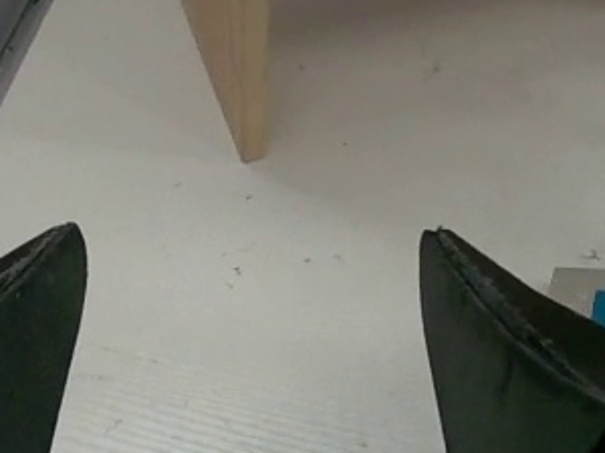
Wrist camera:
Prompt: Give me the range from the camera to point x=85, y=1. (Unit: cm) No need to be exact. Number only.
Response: 57

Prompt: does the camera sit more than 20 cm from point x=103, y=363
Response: yes

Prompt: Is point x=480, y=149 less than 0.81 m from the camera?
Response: yes

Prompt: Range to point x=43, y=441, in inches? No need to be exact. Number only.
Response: 5

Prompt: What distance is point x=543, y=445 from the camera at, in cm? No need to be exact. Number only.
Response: 8

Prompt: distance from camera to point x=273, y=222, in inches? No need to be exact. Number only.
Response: 20

